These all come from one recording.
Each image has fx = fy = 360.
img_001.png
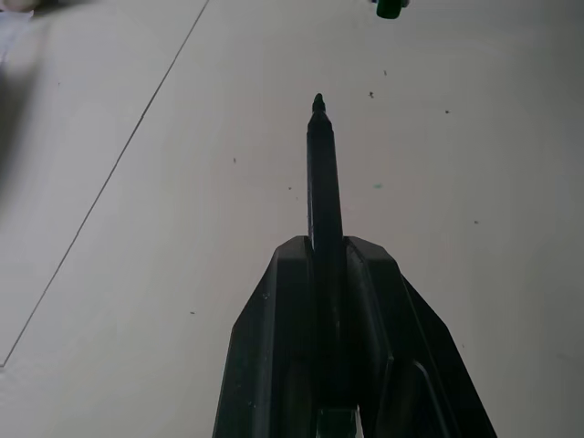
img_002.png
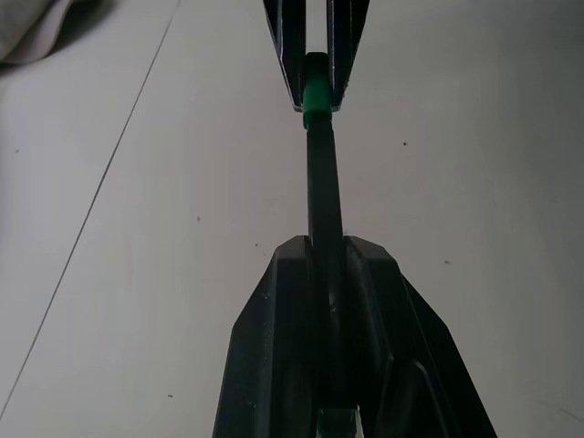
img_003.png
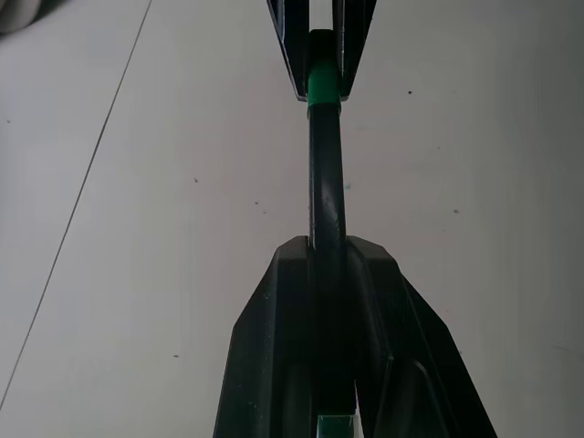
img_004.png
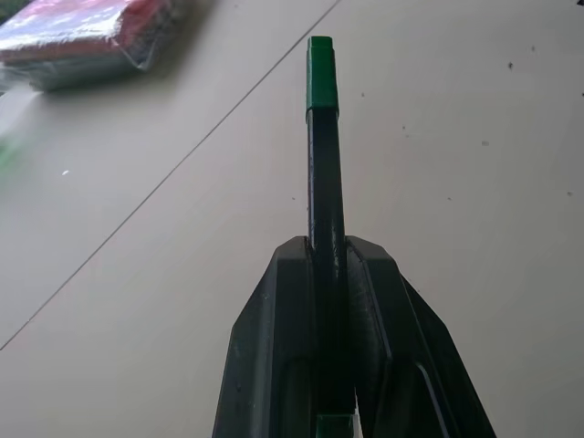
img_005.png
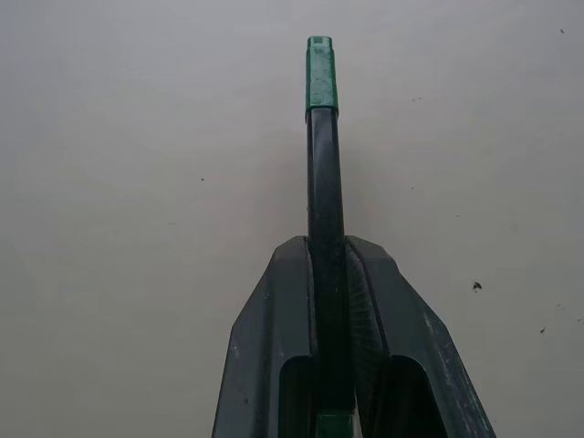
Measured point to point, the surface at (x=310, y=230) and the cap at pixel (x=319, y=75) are 2 in apart.
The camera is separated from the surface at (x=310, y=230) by 4 in.
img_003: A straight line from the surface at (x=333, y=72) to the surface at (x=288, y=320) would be 3 in long.
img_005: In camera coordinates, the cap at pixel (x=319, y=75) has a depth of 4 in.
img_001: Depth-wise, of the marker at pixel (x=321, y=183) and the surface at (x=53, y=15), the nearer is the marker at pixel (x=321, y=183).
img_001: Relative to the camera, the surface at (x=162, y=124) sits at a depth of 10 in.
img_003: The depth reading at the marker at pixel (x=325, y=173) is 4 in.
